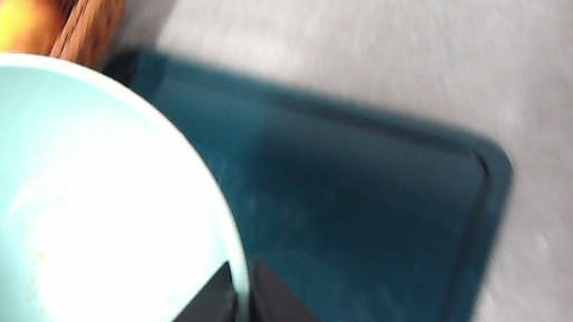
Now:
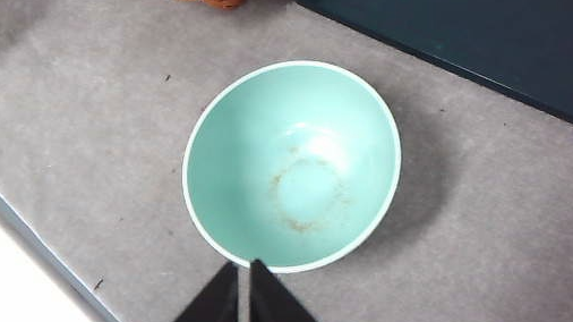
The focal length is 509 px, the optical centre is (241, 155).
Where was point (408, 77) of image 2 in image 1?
out of view
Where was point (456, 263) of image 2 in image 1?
out of view
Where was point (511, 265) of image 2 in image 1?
out of view
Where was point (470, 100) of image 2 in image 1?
out of view
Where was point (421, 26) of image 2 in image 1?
hidden
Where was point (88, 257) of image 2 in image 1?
out of view
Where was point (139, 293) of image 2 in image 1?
out of view
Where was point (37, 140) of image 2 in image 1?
out of view
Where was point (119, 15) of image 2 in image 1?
out of view
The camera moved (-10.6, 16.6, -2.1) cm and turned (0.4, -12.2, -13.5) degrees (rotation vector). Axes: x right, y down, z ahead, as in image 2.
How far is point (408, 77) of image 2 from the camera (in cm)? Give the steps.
Match in image 1: out of view, so can't triangulate
Estimated depth: about 32.6 cm
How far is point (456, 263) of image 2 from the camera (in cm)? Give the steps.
Match in image 1: out of view, so can't triangulate
Estimated depth: about 27.9 cm
